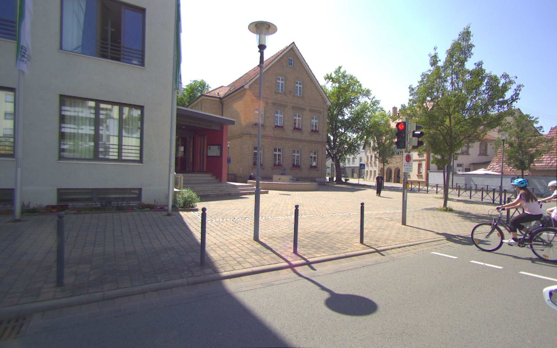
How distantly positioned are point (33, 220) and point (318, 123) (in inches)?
1223

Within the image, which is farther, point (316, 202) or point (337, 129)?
point (337, 129)

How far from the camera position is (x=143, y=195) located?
1010cm

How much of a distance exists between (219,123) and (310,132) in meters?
18.3

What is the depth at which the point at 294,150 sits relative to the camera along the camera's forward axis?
33567 mm

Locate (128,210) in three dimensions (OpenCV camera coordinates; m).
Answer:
(-4.45, 0.98, 8.37)

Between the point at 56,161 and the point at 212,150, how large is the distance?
9816 millimetres

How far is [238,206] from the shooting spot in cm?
1087

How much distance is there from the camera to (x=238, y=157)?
30960 millimetres

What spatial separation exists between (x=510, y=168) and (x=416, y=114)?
102ft

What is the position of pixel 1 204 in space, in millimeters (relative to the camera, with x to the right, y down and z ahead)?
(-7426, 718, 7608)

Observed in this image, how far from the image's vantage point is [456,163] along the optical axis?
44147 mm

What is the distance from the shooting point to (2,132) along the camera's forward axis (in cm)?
852

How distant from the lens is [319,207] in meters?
11.7

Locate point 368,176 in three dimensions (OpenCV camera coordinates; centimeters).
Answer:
(2073, 12, 6736)

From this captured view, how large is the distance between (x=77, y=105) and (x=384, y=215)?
11.0m

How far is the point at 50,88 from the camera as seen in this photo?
8.63 m

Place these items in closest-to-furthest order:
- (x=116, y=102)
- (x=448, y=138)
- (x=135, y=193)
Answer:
(x=116, y=102)
(x=135, y=193)
(x=448, y=138)

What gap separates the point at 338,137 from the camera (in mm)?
40872

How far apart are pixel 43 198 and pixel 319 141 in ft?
96.8

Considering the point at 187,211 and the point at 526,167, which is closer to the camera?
the point at 187,211

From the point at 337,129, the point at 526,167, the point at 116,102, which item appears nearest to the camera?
the point at 116,102

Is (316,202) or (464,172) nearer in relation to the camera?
(316,202)
